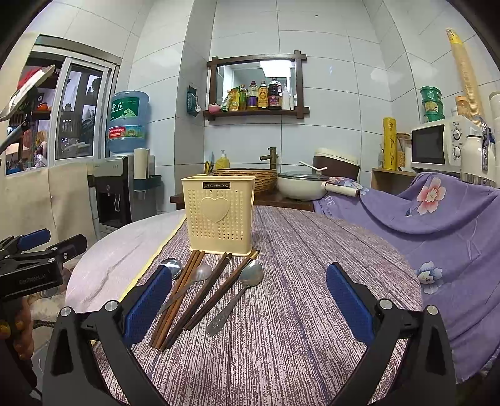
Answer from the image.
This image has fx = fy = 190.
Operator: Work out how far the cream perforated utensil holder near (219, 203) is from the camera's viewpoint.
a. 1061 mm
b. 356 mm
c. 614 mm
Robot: b.
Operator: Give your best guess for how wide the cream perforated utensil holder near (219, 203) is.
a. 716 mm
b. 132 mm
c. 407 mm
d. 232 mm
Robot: b.
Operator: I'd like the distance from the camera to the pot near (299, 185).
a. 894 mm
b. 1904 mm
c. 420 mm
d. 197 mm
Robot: a.
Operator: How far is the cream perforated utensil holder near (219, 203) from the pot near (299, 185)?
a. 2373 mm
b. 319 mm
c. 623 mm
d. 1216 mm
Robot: c.
